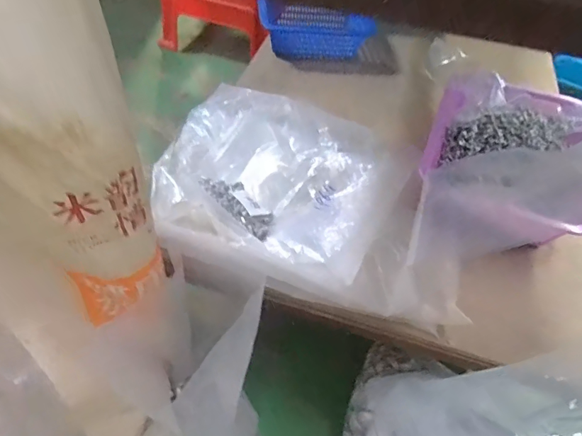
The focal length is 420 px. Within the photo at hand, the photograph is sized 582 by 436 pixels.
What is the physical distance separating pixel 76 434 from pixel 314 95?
0.647 metres

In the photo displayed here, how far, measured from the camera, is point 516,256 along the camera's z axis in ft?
1.931

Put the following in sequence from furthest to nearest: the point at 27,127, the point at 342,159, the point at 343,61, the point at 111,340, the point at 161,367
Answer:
the point at 343,61
the point at 342,159
the point at 161,367
the point at 111,340
the point at 27,127

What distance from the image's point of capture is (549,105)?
2.261ft

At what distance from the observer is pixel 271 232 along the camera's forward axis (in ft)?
1.875

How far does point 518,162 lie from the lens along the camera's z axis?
577 millimetres

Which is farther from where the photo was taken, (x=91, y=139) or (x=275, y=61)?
(x=275, y=61)

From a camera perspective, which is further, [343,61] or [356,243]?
[343,61]

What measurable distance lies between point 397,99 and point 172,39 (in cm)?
69.2

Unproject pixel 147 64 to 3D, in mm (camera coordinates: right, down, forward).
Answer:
(-386, -414, 1121)

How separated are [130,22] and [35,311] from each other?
101.6 centimetres

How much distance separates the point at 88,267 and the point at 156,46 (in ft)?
3.184

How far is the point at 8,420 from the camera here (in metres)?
0.430

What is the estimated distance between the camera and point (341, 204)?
0.583 meters

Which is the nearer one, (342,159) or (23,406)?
(23,406)

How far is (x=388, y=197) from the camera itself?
0.575 m

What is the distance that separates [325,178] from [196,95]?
1.850 feet

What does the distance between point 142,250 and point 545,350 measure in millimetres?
478

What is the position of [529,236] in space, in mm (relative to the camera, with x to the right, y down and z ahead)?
(306, 23, 552)

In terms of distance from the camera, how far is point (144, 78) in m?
1.083

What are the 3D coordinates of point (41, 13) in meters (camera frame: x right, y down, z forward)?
(-0.121, -0.100, 0.201)

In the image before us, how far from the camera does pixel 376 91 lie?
2.666 feet

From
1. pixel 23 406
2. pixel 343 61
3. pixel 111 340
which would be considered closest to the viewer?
pixel 23 406
